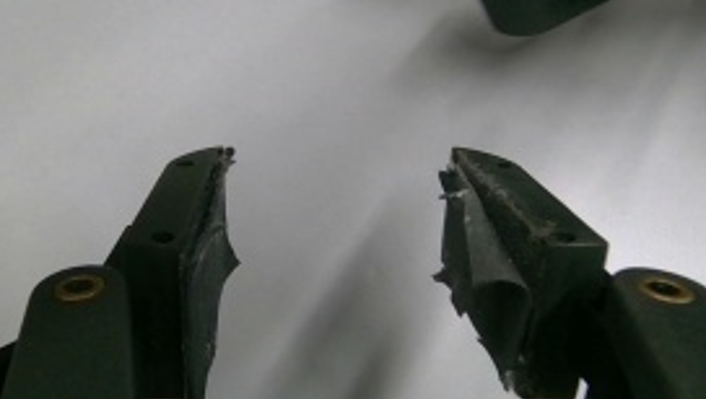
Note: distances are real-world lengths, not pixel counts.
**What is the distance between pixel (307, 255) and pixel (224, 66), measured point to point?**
6.2 cm

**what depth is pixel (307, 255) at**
13.3 cm

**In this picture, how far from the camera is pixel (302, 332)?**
12.3 cm

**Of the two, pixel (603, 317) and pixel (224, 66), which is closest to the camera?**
pixel (603, 317)

